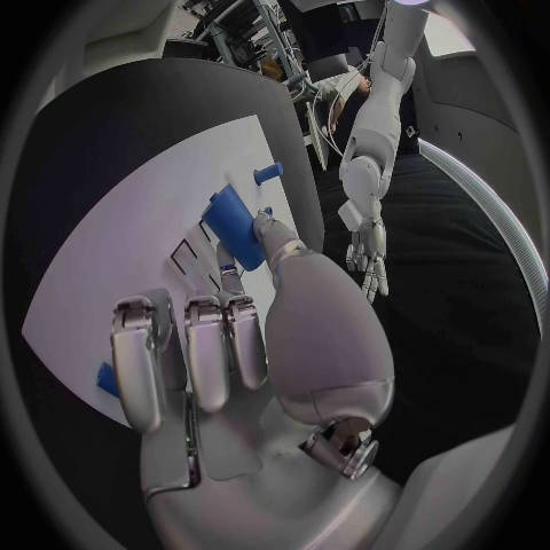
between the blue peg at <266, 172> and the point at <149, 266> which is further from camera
I'd go with the blue peg at <266, 172>.
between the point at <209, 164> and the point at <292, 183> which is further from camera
I'd go with the point at <292, 183>.
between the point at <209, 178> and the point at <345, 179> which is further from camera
I'd go with the point at <345, 179>.
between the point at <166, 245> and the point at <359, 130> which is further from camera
I'd go with the point at <359, 130>.
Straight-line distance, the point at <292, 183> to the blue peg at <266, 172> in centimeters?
Roughly 20.8 cm.
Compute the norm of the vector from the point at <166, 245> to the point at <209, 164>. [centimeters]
Roughly 9.4 cm in a straight line.
